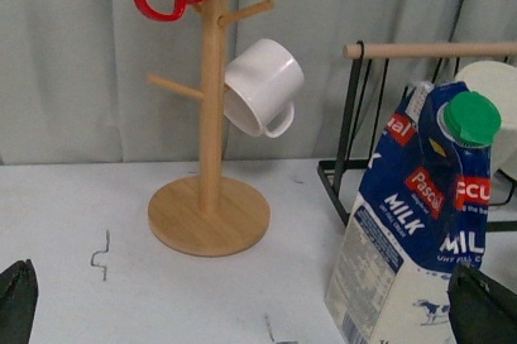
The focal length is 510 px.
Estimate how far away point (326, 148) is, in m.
0.63
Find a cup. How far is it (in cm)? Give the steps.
Location: (264, 79)
Edges: (261, 134), (266, 39)
Apparent size = sqrt((266 - 261)^2 + (134 - 39)^2) = 95 px
Actual size ≈ 8.8 cm
Depth = focal length * actual size / apparent size = 510 * 8.8 / 95 = 47.2 cm
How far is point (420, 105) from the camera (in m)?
0.32
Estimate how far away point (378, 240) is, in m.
0.34
